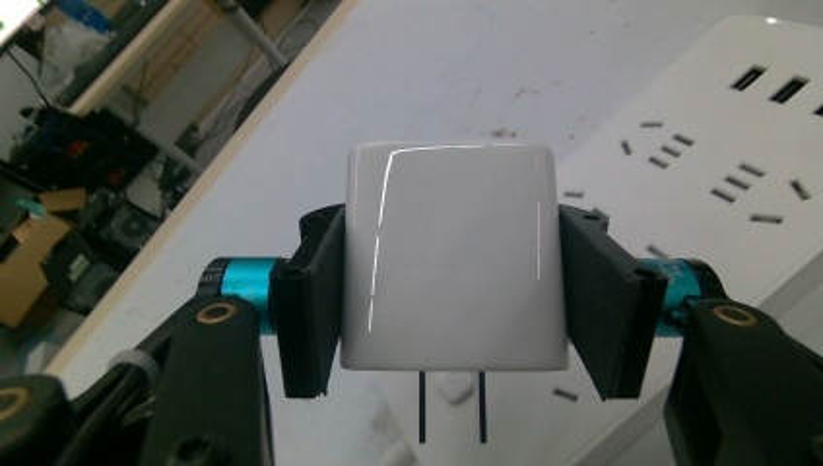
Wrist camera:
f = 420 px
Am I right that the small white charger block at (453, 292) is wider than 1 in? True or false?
true
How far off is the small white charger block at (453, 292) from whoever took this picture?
around 3.1 in
